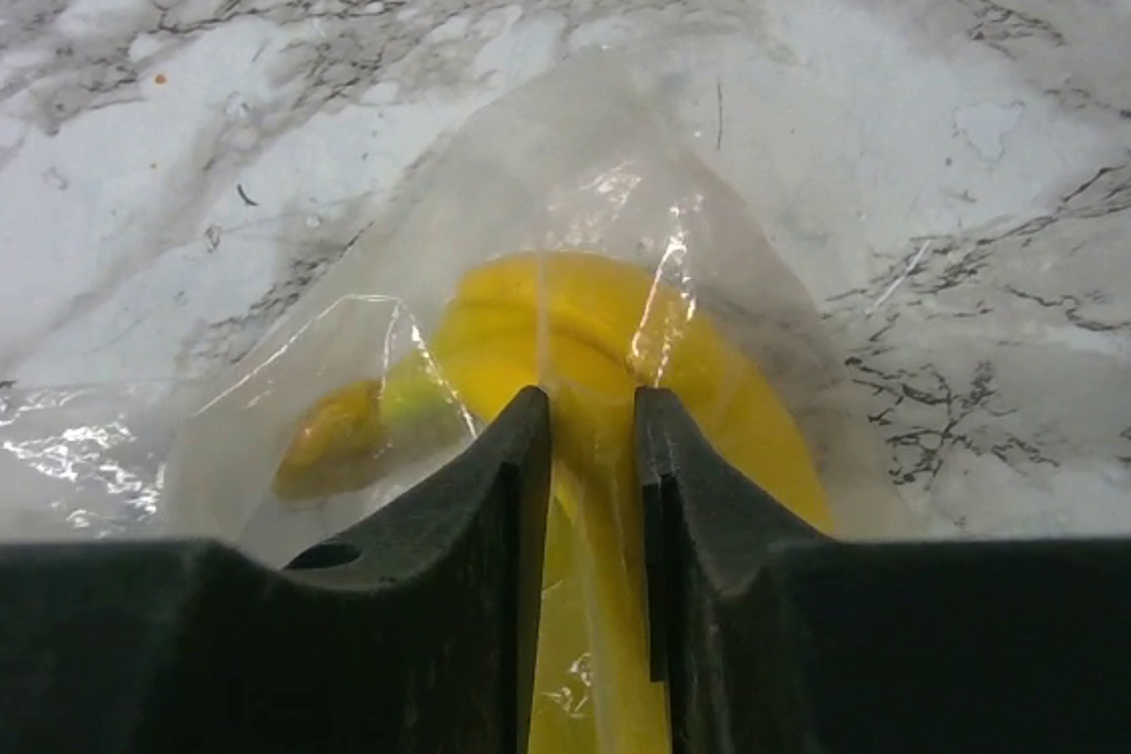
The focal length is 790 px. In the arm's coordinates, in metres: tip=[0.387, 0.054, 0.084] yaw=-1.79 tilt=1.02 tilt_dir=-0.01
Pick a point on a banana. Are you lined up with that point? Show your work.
Banana: at (571, 322)
Spot straight below the gripper: (608, 400)
Error right in the image ≈ -0.012 m
Error up in the image ≈ 0.018 m
Image right, in the arm's axes = (cos(yaw), sin(yaw)) = (cos(-1.79), sin(-1.79)) = (-0.217, -0.976)
Image up, in the arm's axes = (-sin(yaw), cos(yaw)) = (0.976, -0.217)
Move = error right · image right + error up · image up = -0.012 · (-0.217, -0.976) + 0.018 · (0.976, -0.217) = (0.020, 0.008) m
Goal = tip + move = (0.387, 0.054) + (0.020, 0.008) = (0.407, 0.062) m
Length of the move = √(0.020² + 0.008²) = 0.022 m
Lined up (within 0.02 m)? 0.022 ≥ 0.02, so no
